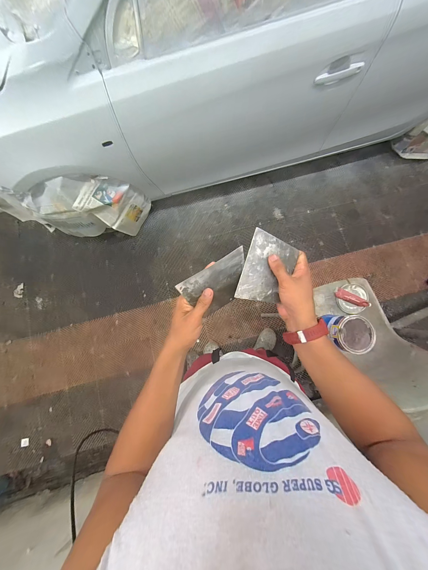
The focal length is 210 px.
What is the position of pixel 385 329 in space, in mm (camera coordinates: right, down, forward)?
(850, 220, 1033)

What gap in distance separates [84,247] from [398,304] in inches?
91.78

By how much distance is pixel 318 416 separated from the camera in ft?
1.017

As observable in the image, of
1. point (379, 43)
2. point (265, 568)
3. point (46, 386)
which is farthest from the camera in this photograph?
point (46, 386)

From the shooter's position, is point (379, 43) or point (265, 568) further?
point (379, 43)

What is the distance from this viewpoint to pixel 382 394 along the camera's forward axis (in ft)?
1.084

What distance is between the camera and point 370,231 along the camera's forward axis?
1.597 m

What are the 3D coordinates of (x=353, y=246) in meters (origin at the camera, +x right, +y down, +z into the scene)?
(1.121, -0.309, 1.675)

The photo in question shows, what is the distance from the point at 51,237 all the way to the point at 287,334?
1.858 m

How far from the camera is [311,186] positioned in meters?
1.668

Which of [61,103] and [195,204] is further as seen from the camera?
[195,204]

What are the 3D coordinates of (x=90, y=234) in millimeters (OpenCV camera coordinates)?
(-820, -334, 1391)

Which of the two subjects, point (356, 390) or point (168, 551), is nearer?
point (168, 551)

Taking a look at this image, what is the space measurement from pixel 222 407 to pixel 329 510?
0.170 m

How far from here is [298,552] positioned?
15.8cm

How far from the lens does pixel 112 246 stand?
158.0 centimetres

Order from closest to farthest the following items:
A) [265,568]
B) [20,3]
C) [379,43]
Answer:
[265,568], [20,3], [379,43]

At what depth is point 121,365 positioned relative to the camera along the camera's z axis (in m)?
1.424

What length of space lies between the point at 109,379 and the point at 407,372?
1.593m

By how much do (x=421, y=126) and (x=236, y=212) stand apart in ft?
4.383

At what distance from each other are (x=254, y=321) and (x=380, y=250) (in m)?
1.101

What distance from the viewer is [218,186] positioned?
5.476ft

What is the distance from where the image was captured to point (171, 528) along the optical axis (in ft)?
0.611
